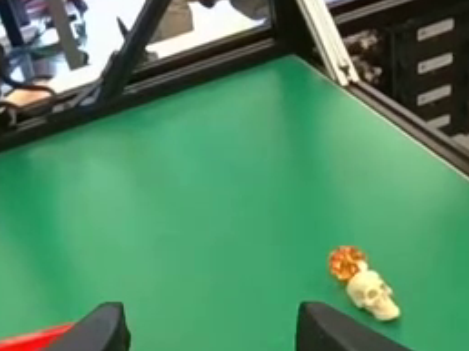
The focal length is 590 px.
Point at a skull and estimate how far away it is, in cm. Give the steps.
Location: (371, 295)
Endpoints: (354, 275), (392, 319)
Apparent size = sqrt((392 - 354)**2 + (319 - 275)**2) = 58 px
True size ~ 3.2 cm
Distance from the camera = focal length * true size / apparent size = 590 * 3.2 / 58 = 32.6 cm
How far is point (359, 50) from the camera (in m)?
0.681
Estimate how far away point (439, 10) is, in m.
0.661
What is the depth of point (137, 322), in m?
0.384
